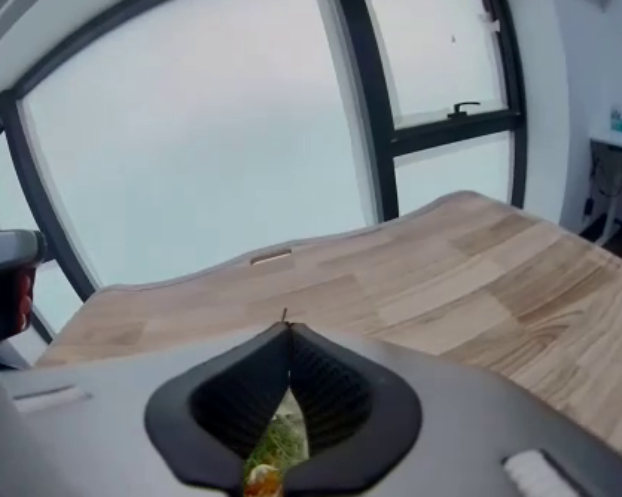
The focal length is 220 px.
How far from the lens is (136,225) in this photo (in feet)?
2.900

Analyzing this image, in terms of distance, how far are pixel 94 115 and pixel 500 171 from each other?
2.081m

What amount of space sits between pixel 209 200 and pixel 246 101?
1.429 ft

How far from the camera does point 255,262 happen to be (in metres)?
0.615

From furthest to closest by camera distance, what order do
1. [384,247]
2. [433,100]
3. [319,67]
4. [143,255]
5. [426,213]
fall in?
[143,255] > [433,100] > [319,67] > [426,213] > [384,247]

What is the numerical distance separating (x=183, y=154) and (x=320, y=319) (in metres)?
0.821

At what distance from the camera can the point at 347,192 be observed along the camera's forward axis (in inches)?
38.41

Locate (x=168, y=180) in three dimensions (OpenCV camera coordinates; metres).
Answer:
(-0.602, -0.274, 0.816)

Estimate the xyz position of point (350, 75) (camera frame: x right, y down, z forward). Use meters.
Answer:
(0.162, -0.651, 0.702)

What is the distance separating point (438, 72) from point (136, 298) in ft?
4.745

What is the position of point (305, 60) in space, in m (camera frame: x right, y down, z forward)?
(-0.009, -0.712, 0.680)

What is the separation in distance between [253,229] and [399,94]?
87.0 cm

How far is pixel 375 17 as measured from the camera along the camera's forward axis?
599 mm

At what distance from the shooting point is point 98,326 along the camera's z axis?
1.548ft

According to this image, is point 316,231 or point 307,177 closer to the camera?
point 307,177

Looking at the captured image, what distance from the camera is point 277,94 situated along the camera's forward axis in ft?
2.394

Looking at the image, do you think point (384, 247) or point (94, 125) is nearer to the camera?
point (384, 247)

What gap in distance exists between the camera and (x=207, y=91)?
67.7cm

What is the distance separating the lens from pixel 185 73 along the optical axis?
0.625 m

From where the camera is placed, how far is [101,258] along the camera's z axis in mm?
934

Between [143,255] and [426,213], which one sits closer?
[426,213]

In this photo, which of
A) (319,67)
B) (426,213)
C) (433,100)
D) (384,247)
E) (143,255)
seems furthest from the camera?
(143,255)

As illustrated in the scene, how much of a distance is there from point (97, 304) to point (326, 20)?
4.351ft
